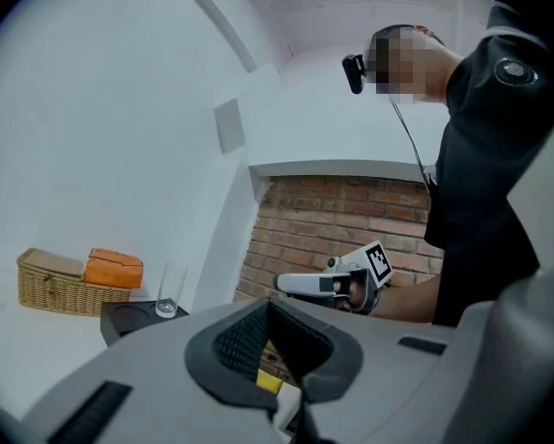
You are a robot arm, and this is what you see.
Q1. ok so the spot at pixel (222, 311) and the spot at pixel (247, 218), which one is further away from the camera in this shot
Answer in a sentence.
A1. The spot at pixel (247, 218) is farther.

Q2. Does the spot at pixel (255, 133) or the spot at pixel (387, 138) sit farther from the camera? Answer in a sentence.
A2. The spot at pixel (255, 133) lies farther out.

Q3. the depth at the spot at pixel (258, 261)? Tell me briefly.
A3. 0.601 m, roughly.

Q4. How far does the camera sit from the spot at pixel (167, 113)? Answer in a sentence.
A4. I'd estimate 0.389 m.

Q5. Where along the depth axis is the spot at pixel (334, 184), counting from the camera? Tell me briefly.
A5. 0.596 m.

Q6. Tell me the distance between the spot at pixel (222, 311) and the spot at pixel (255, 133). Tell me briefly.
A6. 0.681 m or so.

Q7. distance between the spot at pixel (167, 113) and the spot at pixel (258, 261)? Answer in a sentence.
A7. I get 0.693 m.

